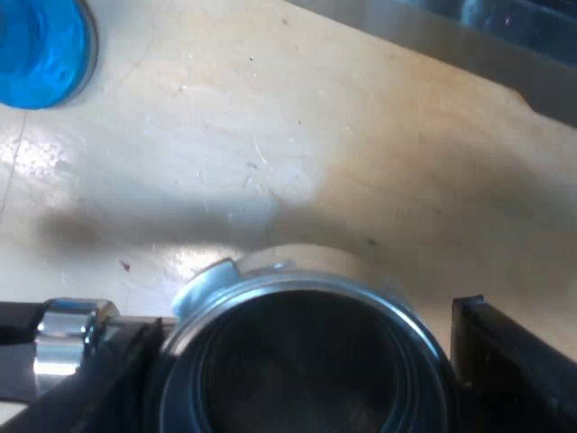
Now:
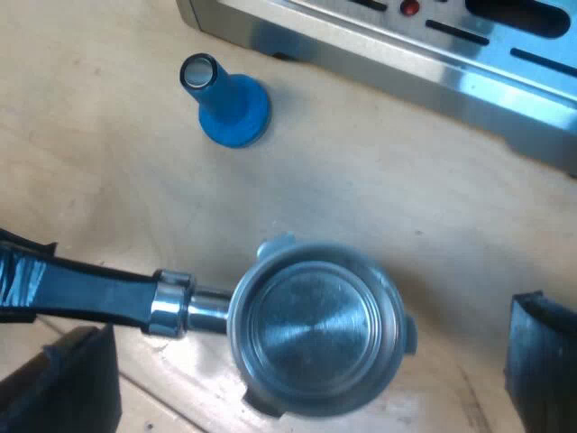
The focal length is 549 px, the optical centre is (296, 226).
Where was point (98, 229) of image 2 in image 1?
out of view
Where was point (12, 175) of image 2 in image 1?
out of view
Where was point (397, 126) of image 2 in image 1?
[323, 58]
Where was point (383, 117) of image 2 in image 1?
[298, 42]
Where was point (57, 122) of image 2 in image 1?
out of view
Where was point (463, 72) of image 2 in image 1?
out of view
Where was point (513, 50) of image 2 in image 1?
out of view
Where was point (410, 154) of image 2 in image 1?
[349, 110]
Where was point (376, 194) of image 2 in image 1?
[296, 182]
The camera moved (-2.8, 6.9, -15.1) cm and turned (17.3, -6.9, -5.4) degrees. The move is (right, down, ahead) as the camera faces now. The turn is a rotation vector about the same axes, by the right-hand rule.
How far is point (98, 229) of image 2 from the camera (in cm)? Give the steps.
Match in image 1: out of view, so can't triangulate
Estimated depth ≈ 40.3 cm
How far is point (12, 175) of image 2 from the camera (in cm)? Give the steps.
Match in image 1: out of view, so can't triangulate
Estimated depth ≈ 42.9 cm
